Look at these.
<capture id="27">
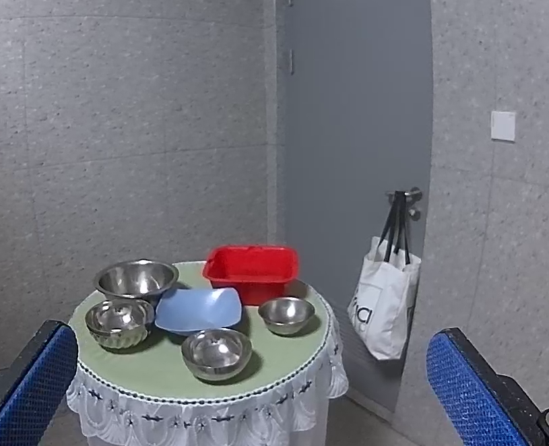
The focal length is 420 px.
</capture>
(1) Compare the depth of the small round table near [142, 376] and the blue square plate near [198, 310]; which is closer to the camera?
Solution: The small round table.
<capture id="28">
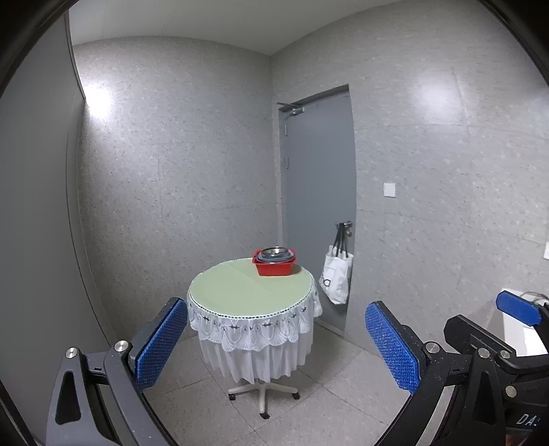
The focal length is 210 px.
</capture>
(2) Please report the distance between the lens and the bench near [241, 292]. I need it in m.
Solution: 0.91 meters.
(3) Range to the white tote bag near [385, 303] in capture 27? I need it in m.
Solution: 1.47 meters.
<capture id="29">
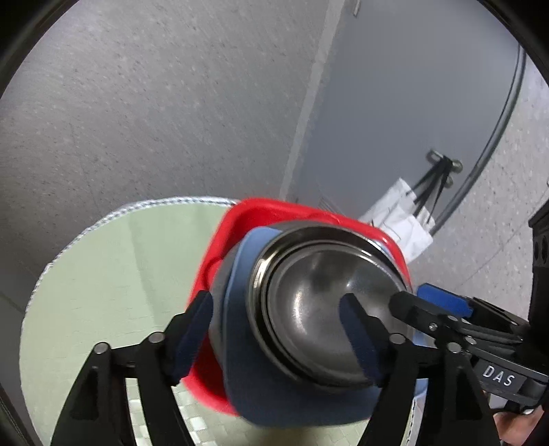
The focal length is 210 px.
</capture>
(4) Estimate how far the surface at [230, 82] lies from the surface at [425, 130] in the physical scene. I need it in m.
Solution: 0.67 meters.
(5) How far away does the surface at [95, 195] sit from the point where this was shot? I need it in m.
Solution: 0.52 meters.
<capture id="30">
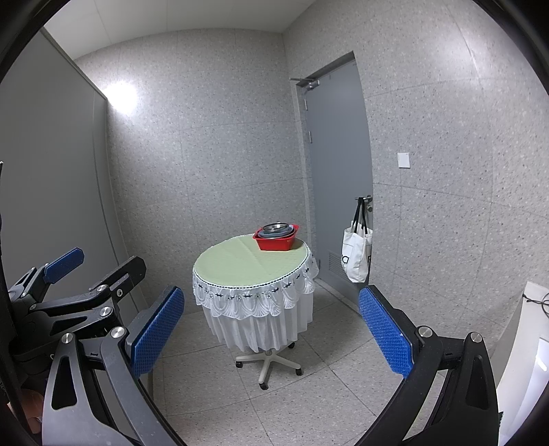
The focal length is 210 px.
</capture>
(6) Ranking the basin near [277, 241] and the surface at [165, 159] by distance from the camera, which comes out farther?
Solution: The surface at [165, 159].
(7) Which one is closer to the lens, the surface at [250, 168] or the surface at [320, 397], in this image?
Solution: The surface at [320, 397].
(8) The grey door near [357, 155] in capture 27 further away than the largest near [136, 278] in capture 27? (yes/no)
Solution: Yes.
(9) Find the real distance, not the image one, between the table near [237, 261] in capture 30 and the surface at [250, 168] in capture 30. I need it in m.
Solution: 1.14 meters.
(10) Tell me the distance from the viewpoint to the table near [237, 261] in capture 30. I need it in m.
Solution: 1.03 meters.
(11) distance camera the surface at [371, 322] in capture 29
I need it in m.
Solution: 0.08 meters.
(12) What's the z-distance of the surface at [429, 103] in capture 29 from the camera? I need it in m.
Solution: 0.46 meters.
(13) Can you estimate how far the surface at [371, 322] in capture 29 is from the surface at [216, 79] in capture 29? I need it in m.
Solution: 0.69 meters.
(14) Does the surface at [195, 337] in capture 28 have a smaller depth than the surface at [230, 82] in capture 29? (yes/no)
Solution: No.
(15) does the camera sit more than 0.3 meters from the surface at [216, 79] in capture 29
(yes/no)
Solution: Yes.
